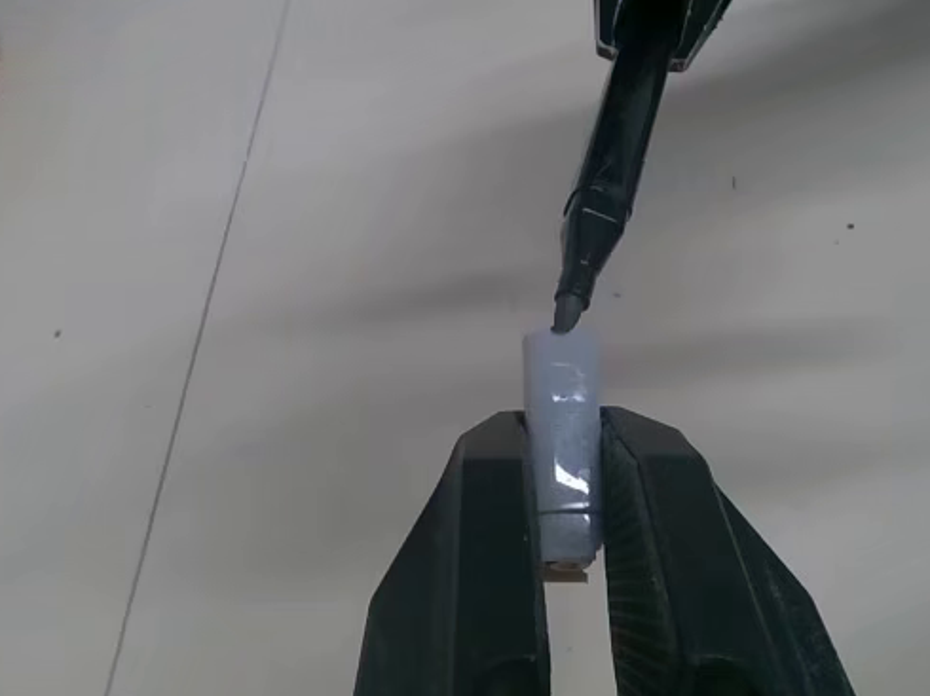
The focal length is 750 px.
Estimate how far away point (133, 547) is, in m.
0.246
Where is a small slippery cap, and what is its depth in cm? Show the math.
Position in the image: (562, 431)
Edges: (558, 334), (571, 572)
Size in pixels = √((571 − 558)² + (572 − 334)²) = 238 px
Real size ≈ 3.1 cm
Distance = focal length × real size ÷ size in pixels = 750 × 3.1 ÷ 238 = 9.8 cm
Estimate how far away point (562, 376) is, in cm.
9.6
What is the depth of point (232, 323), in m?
0.290
